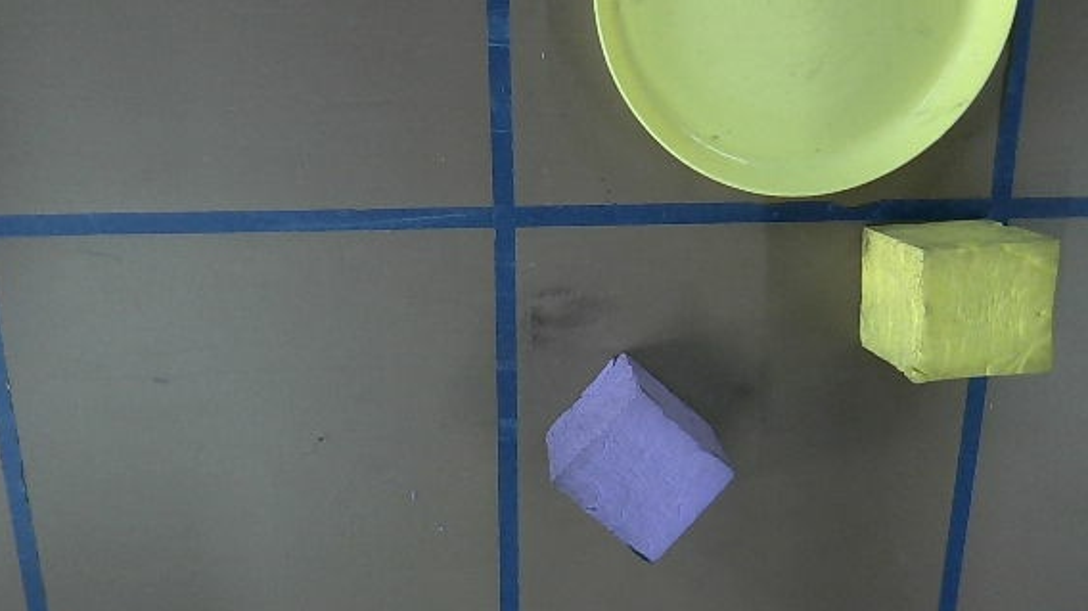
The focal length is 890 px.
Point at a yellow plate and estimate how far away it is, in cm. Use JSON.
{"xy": [805, 16], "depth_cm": 39.3}
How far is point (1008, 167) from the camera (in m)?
0.418
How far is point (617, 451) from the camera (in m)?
0.385
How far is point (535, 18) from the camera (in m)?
0.390
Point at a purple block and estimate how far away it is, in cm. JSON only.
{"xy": [636, 456], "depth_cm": 38.5}
